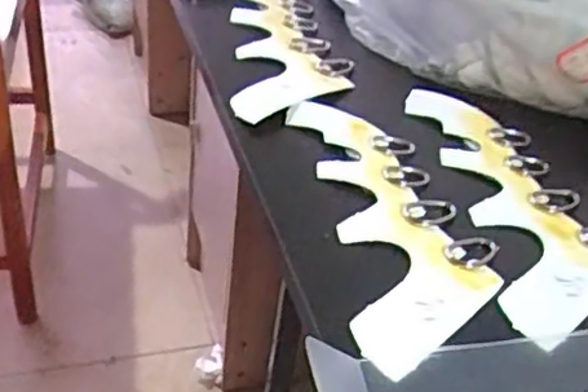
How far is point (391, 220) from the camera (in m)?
0.434
